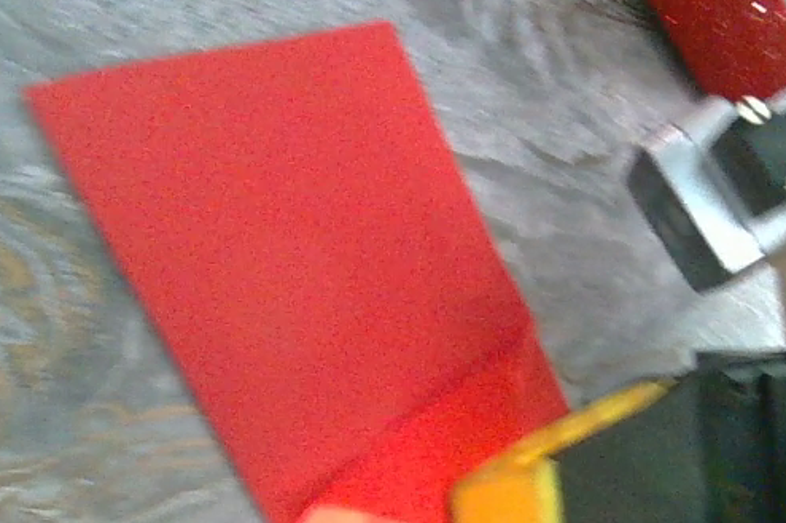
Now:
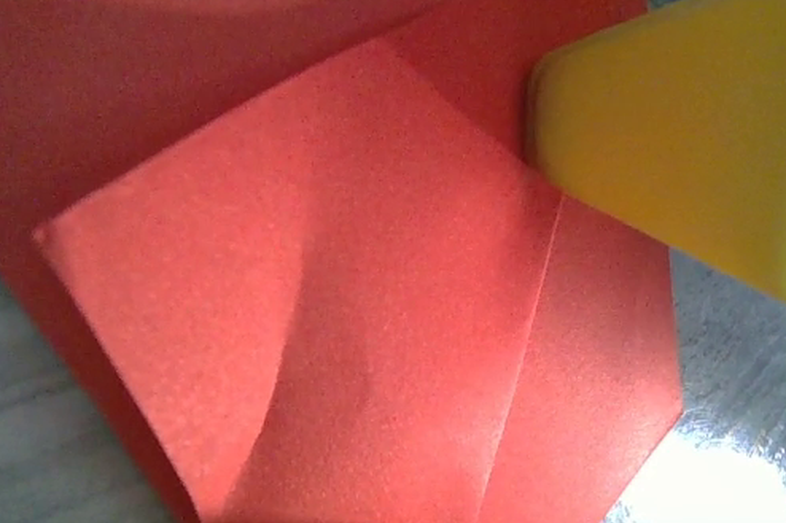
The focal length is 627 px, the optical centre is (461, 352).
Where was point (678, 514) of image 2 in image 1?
out of view
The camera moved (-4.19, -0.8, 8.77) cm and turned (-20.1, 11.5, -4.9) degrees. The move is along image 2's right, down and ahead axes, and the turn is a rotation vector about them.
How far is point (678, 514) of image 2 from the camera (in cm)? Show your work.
Same point in image 1: out of view, so can't triangulate
Depth by eye ~ 15.9 cm
